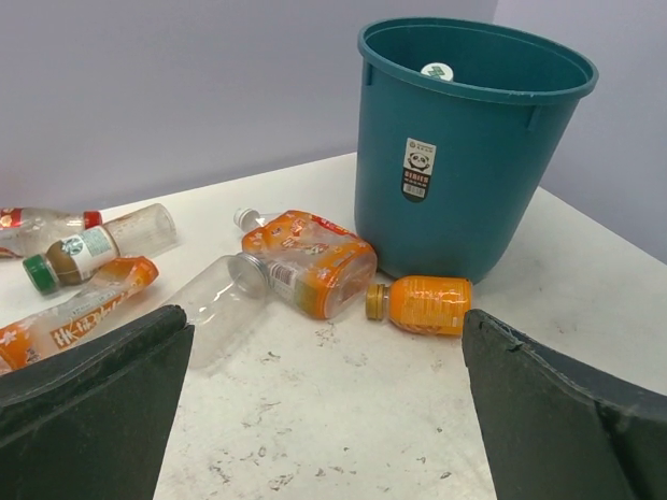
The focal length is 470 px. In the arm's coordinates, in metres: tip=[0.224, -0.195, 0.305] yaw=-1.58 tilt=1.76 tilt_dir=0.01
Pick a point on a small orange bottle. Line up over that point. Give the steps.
Small orange bottle: at (426, 301)
Where the gripper would land: below the picture
Gap right in the picture ~ 0.124 m
Gap up in the picture ~ 0.262 m
Picture right, in the arm's axes = (cos(yaw), sin(yaw)) = (cos(-1.58), sin(-1.58)) = (-0.009, -1.000)
Picture up, in the arm's axes = (-sin(yaw), cos(yaw)) = (1.000, -0.009)
Move = gap right * picture right + gap up * picture up = 0.124 * (-0.009, -1.000) + 0.262 * (1.000, -0.009) = (0.261, -0.126) m
New position = tip + move = (0.224, -0.195) + (0.261, -0.126) = (0.485, -0.321) m
Length of the move = sqrt(0.261**2 + (-0.126)**2) = 0.290 m
Lined up before moving (within 0.02 m)? 0.290 >= 0.02, so no
